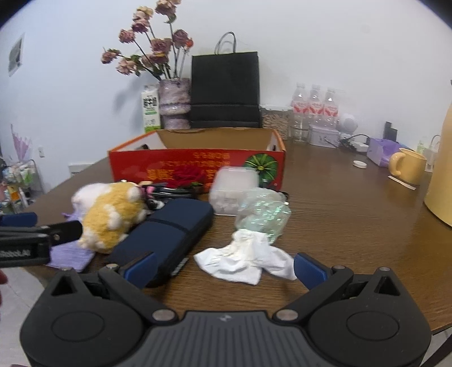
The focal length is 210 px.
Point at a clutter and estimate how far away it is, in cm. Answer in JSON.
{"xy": [240, 261], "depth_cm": 18.9}
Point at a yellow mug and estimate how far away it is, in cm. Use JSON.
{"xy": [402, 166], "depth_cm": 39.9}
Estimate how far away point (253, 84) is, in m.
0.628
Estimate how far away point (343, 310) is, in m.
0.052
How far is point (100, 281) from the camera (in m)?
0.075
